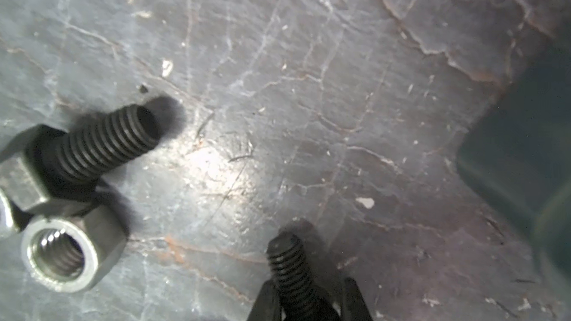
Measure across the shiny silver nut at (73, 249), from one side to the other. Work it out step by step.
True span ≈ 2.2 cm
Edge pixels: (68, 217), (81, 290)
Span in pixels = √((81 - 68)² + (290 - 217)²) = 74 px
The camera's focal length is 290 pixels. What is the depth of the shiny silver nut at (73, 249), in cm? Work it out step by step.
Depth = focal length × true span / span in pixels = 290 × 2.2 / 74 = 8.6 cm
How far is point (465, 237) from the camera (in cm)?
9.1
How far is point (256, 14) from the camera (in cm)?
8.1
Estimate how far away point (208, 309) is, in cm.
10.2
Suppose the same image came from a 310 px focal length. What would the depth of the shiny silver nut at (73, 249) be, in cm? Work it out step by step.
Depth = focal length × true span / span in pixels = 310 × 2.2 / 74 = 9.2 cm
